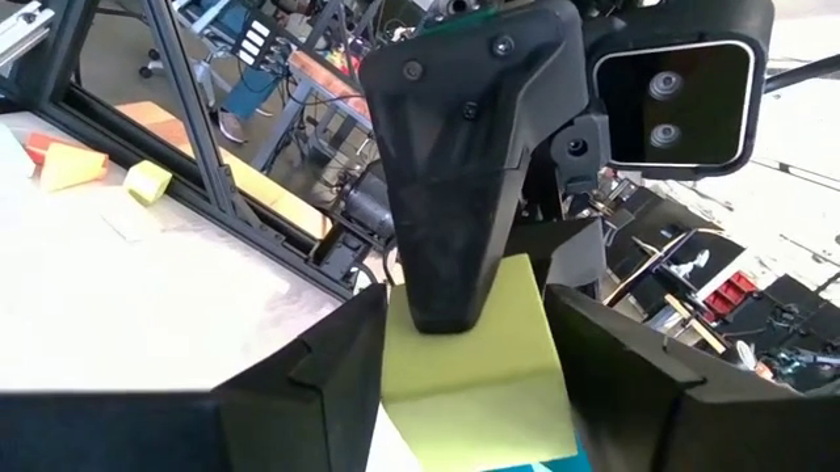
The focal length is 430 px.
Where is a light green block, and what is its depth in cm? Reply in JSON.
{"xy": [474, 386], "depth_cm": 7.6}
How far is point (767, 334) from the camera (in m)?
2.88
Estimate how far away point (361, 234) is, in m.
0.49
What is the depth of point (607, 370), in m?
0.08
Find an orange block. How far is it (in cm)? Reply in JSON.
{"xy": [74, 164], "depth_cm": 39.1}
